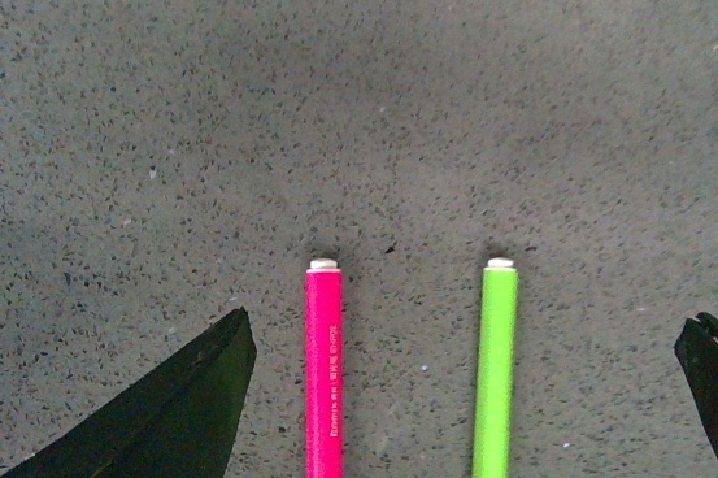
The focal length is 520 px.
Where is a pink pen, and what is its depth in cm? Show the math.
Position in the image: (325, 301)
Opposite edges: (307, 387), (342, 387)
Size in the image = 342 - 307 = 35 px
Physical size: about 1.5 cm
Distance = focal length * physical size / size in the image = 520 * 1.5 / 35 = 22.3 cm
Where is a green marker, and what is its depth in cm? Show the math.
Position in the image: (500, 279)
Opposite edges: (476, 387), (510, 388)
Size in the image = sqrt((510 - 476)^2 + (388 - 387)^2) = 34 px
Physical size: about 1.5 cm
Distance = focal length * physical size / size in the image = 520 * 1.5 / 34 = 22.9 cm
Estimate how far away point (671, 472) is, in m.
0.24
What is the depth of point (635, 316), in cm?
24.7
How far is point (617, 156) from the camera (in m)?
0.26
